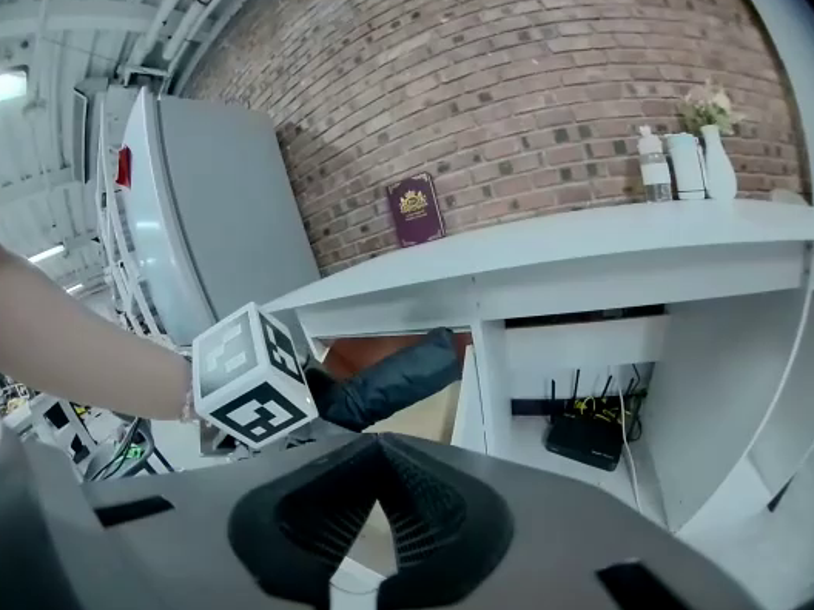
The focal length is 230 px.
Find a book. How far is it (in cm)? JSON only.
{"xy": [418, 213], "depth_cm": 72.6}
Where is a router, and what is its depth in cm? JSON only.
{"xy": [581, 435], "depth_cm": 62.9}
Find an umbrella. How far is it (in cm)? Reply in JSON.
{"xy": [390, 376], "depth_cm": 24.6}
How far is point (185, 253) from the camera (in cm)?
53.0
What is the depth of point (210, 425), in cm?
19.4
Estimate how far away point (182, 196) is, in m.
0.509
